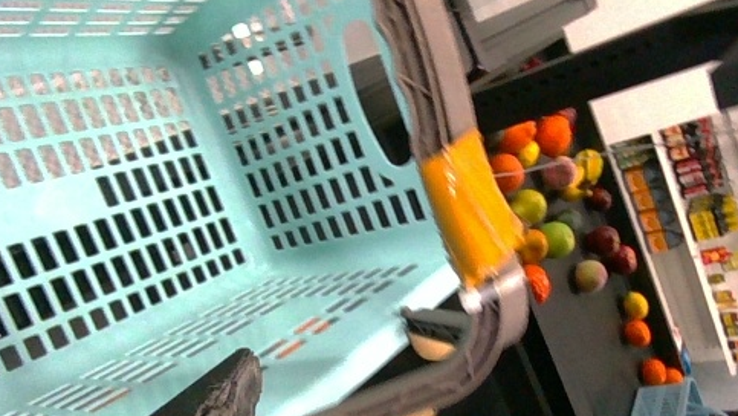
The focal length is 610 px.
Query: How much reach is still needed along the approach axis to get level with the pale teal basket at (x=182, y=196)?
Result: Along where the gripper points, the separation between its tips and the pale teal basket at (x=182, y=196) is 339mm.
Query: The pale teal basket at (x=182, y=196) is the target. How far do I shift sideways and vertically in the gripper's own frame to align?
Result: To center the pale teal basket at (x=182, y=196) on the tool axis, the gripper moves 207mm left and 129mm down.
